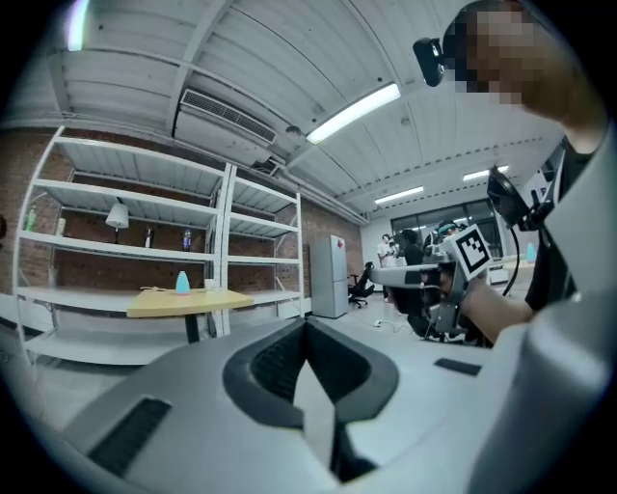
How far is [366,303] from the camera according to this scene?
321.3 cm

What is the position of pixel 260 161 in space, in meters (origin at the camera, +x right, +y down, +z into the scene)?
(-0.736, -1.323, 2.011)

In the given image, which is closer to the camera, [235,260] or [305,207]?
[235,260]

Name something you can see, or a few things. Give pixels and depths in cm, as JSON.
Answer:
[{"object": "cup", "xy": [209, 285], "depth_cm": 85.3}]

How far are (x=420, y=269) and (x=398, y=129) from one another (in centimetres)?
270.8

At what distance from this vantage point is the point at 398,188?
11.126 ft

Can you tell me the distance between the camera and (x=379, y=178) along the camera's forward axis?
9.877 ft

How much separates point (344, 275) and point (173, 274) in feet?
8.871

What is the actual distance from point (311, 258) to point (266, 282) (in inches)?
41.05

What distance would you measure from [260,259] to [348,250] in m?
3.351

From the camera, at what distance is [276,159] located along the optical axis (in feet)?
7.009

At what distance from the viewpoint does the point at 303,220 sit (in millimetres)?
3037

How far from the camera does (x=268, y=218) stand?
2.366 meters

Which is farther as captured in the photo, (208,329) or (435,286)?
(208,329)

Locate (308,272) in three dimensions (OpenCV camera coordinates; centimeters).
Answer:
(1.3, 51.8, 289.5)

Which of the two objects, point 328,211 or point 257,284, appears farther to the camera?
point 328,211

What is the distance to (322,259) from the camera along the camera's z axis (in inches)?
105.44

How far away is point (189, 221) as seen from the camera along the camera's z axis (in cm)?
136.8
